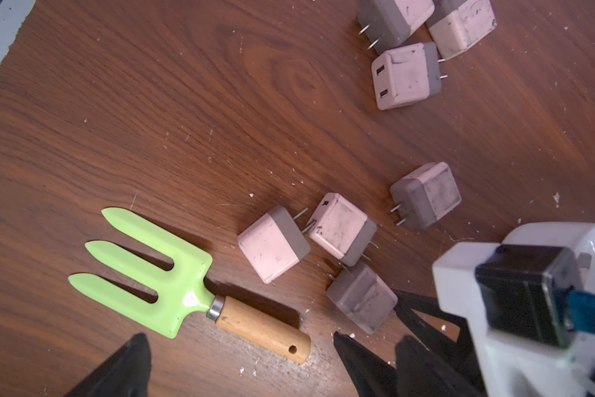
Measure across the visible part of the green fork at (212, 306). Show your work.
Physical span ≈ 19.1 cm
Edges: (87, 242), (308, 356)
Apparent span = sqrt((308 - 87)^2 + (356 - 242)^2) = 249 px
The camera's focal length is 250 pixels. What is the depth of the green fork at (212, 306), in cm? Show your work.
Depth = focal length * physical span / apparent span = 250 * 19.1 / 249 = 19.2 cm
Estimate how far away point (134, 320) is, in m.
0.19
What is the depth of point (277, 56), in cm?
21.3
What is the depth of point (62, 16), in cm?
18.2
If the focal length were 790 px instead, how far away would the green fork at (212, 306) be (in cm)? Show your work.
Depth = focal length * physical span / apparent span = 790 * 19.1 / 249 = 60.6 cm
